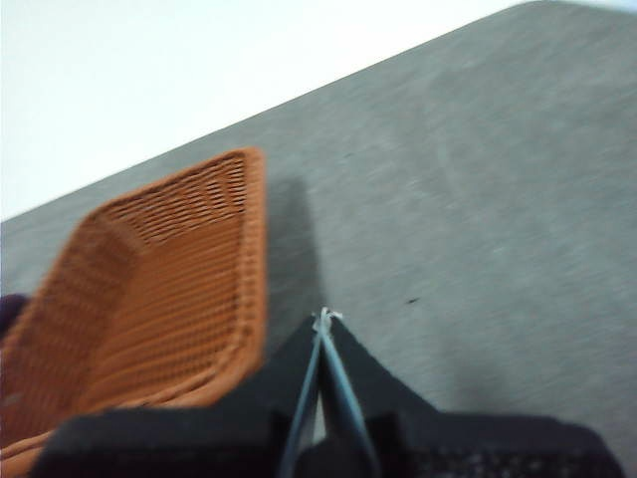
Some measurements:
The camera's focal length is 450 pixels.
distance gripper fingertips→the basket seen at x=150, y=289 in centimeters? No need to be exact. 29 cm.
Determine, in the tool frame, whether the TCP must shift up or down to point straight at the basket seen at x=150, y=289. Down.
